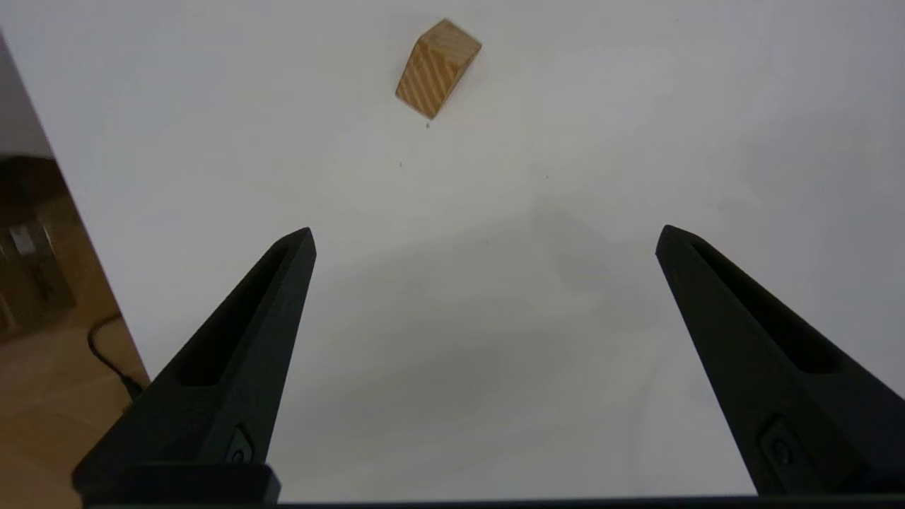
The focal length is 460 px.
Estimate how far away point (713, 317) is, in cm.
9.9
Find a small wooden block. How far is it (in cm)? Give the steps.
Pixel: (444, 51)
Edge pixels: (409, 104), (459, 28)
Size in the image = sqrt((459 - 409)^2 + (104 - 28)^2) = 91 px
Real size ≈ 4.7 cm
Distance from the camera = focal length * real size / size in the image = 460 * 4.7 / 91 = 23.8 cm
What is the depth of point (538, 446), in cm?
26.5
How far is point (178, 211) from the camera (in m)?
0.24
